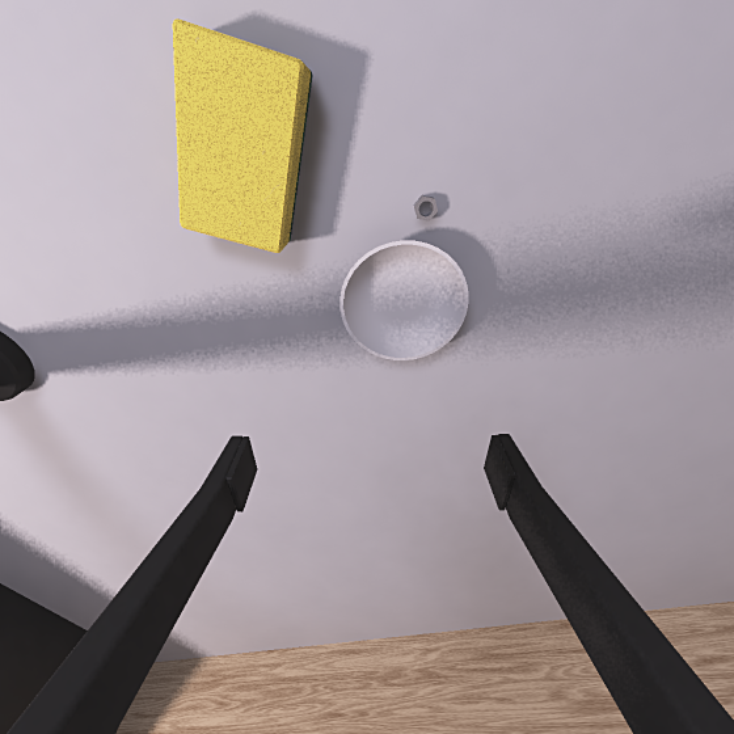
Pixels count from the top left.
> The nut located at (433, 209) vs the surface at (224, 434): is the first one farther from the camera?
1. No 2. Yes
1
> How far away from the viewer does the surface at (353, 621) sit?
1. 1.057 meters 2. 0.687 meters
2
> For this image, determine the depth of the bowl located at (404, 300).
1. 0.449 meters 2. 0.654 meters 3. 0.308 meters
3
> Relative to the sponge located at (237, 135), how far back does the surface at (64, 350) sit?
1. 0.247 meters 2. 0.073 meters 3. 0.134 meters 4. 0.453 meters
3
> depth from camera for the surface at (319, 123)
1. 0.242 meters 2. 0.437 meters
1
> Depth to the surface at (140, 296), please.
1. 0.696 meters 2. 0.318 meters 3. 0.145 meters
2
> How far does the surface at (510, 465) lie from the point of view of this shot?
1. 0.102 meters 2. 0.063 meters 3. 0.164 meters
1
